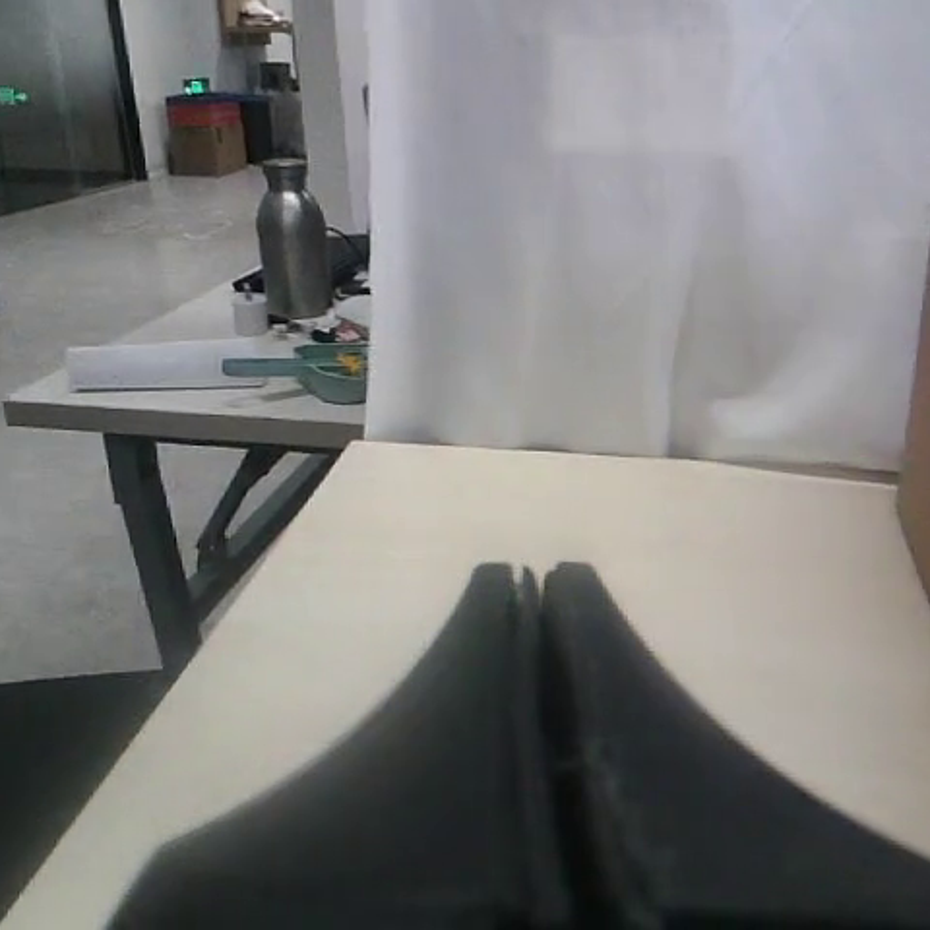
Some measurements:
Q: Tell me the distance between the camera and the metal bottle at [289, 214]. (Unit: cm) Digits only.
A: 93.8
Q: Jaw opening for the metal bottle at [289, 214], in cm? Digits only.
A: 6.4
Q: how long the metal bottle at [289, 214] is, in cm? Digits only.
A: 15.3
